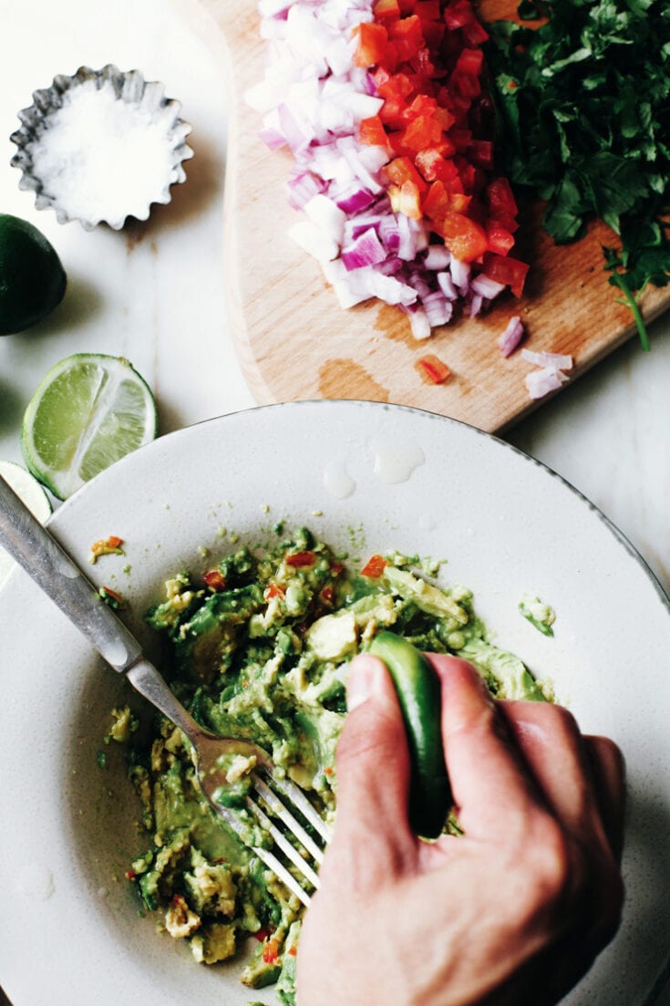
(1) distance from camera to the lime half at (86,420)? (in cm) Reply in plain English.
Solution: Looking through the camera, the lime half at (86,420) is about 49.9 centimetres away.
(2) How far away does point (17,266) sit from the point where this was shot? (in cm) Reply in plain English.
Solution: Point (17,266) has a depth from the camera of 48.7 centimetres.
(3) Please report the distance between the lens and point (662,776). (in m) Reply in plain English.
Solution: Point (662,776) lies at roughly 0.435 metres from the camera.
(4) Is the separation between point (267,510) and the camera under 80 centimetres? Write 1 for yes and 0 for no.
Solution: 1
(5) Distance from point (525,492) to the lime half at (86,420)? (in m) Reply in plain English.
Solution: A string stretched from the lime half at (86,420) to point (525,492) would measure 0.156 metres.
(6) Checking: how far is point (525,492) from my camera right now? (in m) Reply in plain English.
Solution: In this image, the depth of point (525,492) is roughly 0.444 metres.
